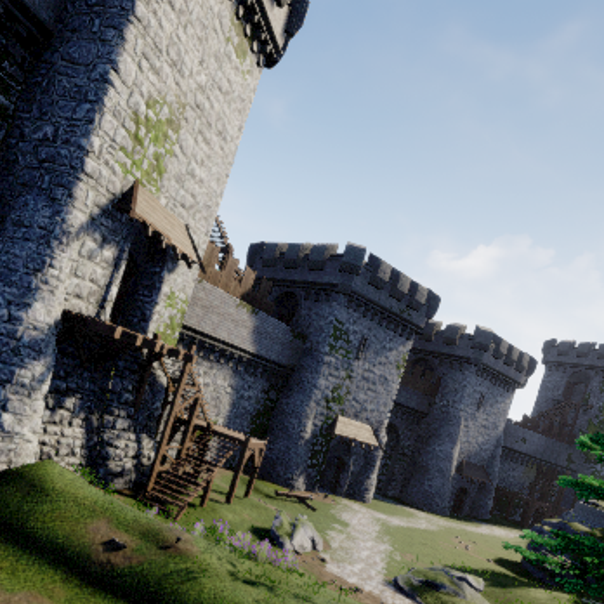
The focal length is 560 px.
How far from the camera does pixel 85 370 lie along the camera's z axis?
19085 mm

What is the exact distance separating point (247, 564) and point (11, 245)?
37.8 ft

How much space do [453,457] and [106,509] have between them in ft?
140

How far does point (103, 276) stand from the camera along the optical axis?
59.8 feet

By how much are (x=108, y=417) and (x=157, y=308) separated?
187 inches

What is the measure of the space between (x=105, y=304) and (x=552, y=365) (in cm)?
7206

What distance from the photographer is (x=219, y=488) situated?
27.5 m

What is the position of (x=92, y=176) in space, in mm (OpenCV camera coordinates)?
(-6438, -3761, 16691)

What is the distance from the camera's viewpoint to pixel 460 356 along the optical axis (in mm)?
53816

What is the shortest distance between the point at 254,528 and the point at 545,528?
76.1 feet

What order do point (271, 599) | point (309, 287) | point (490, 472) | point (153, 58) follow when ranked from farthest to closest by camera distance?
1. point (490, 472)
2. point (309, 287)
3. point (153, 58)
4. point (271, 599)

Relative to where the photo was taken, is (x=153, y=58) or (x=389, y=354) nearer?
(x=153, y=58)

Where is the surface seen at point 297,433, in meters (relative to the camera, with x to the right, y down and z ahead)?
(-0.46, 9.07, 37.35)

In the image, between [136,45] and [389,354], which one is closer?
[136,45]

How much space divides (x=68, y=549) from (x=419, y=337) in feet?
156

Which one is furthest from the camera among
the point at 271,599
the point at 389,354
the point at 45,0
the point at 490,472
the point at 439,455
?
the point at 490,472

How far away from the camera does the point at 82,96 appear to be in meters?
16.6

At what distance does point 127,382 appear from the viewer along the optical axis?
21.1 meters

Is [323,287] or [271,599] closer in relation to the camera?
[271,599]

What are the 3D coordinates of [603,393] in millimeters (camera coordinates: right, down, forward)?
(35135, 11535, 71781)

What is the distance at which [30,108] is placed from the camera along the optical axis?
55.6 feet

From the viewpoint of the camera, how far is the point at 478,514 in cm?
5599

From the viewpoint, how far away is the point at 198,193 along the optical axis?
926 inches
